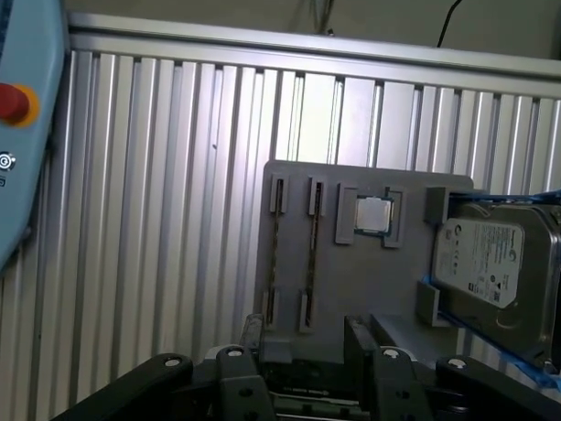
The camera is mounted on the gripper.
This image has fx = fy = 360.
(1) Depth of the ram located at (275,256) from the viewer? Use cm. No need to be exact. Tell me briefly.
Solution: I'd estimate 35 cm.
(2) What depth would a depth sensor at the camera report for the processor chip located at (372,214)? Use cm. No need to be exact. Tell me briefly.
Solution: It's 34 cm away.
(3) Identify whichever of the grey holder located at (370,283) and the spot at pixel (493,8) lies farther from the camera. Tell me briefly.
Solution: Looks like the spot at pixel (493,8).
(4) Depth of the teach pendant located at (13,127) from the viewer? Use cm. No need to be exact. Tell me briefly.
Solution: Approximately 31 cm.
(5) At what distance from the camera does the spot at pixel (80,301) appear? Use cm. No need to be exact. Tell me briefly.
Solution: Looks like 36 cm.
